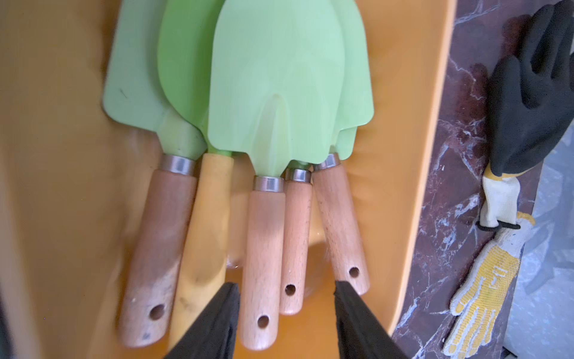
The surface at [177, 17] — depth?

9.1 centimetres.

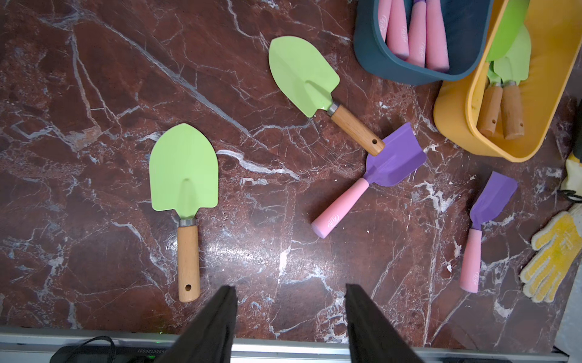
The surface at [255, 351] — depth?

29.8 centimetres.

